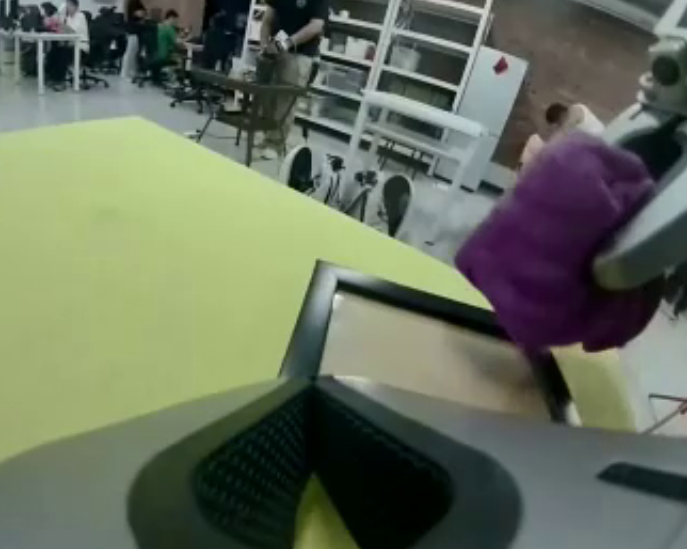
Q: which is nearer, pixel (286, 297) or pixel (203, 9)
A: That's pixel (286, 297).
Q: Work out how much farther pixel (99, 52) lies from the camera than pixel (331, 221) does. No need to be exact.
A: Roughly 2.8 m.
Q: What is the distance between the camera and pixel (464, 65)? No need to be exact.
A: It's about 3.2 m away.
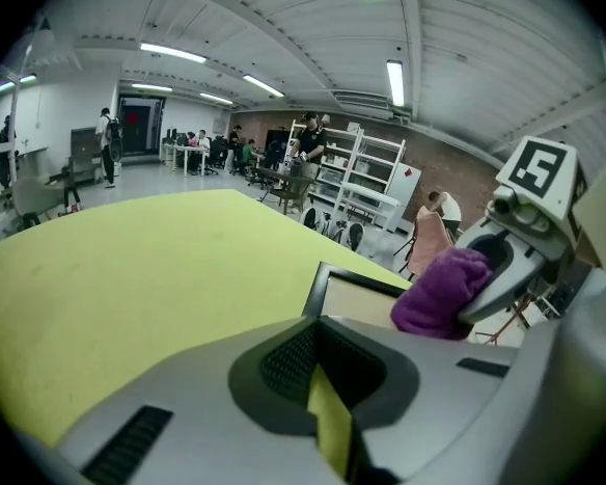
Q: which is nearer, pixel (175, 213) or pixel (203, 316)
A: That's pixel (203, 316).
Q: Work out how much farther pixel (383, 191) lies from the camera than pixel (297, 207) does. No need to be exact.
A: Roughly 0.5 m.
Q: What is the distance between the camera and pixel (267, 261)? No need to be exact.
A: It's about 0.2 m away.
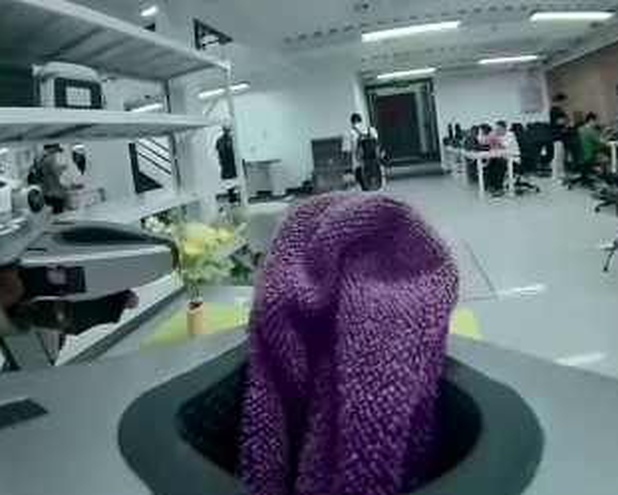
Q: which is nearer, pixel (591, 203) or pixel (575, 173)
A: That's pixel (591, 203).
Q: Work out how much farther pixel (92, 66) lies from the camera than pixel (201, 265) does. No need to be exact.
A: Roughly 0.7 m.
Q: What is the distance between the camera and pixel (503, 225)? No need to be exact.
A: It's about 3.2 m away.
